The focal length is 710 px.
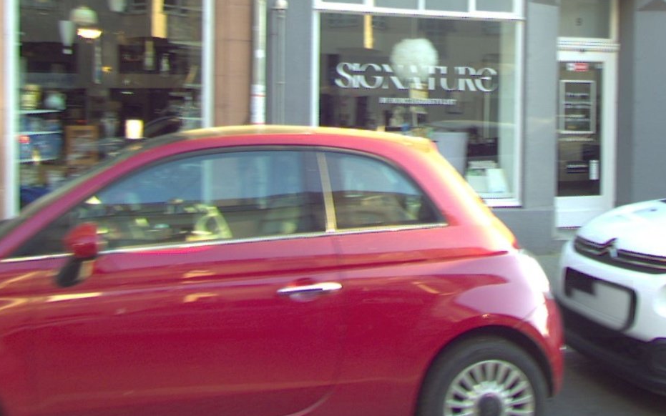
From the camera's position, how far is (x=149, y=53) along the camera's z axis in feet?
23.2

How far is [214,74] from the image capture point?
6995 mm

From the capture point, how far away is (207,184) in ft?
10.0

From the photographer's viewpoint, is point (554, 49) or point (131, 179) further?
point (554, 49)

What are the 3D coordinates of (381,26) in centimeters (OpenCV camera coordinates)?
(84, -303, 1209)

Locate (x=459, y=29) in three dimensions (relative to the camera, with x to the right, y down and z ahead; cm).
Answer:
(227, -307, 1246)

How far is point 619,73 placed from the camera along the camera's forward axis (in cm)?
848

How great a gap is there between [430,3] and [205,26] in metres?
2.38

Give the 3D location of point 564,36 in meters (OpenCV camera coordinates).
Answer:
(2.76, -1.97, 8.29)

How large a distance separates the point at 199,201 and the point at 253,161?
288 millimetres

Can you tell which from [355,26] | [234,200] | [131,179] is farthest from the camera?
[355,26]

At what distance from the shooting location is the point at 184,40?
24.8 feet

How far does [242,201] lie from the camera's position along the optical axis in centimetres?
314

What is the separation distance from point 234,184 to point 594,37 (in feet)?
21.6

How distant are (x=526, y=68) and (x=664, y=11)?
1908 mm

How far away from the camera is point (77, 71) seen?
64.5ft

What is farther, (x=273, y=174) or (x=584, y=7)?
(x=584, y=7)

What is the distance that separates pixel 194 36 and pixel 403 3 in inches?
88.0

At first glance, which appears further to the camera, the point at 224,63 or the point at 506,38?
the point at 506,38

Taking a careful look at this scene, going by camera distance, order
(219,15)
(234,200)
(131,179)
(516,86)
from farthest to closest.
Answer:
(516,86) → (219,15) → (234,200) → (131,179)

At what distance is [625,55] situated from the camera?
832 centimetres

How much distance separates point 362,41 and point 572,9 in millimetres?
4915

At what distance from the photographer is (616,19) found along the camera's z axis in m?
8.43
